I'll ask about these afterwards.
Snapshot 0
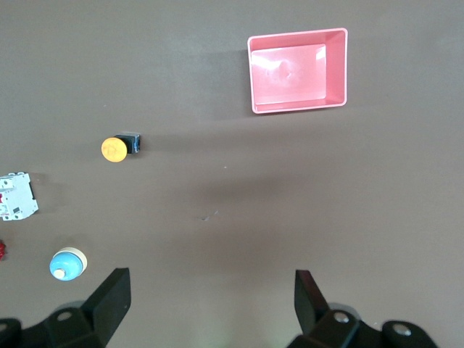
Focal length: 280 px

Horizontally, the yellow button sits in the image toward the left.
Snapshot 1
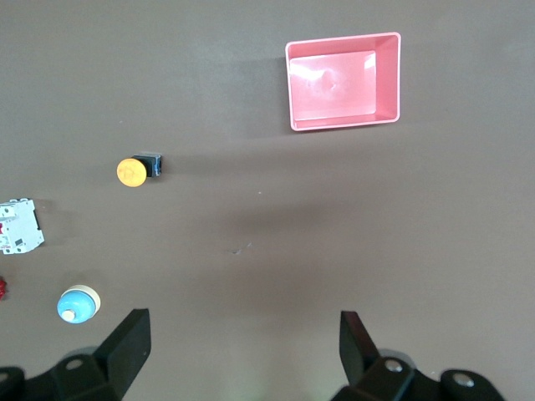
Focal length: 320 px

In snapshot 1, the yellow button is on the left.
